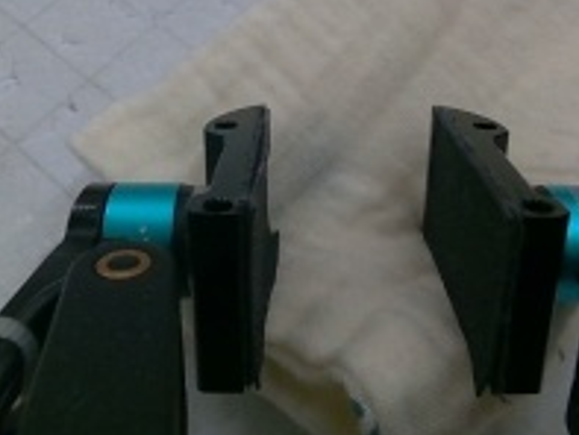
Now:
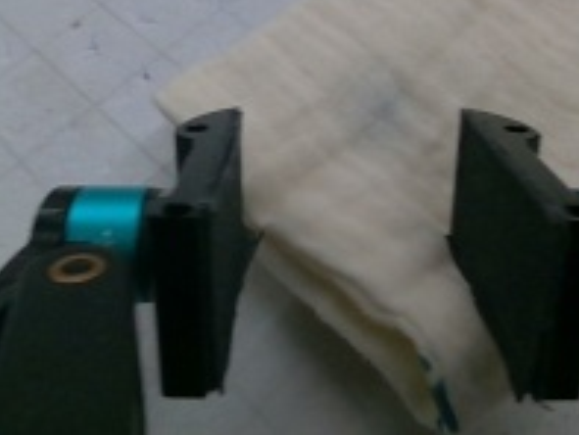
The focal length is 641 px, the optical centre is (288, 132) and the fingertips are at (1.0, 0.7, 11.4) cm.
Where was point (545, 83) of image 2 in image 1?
[520, 90]
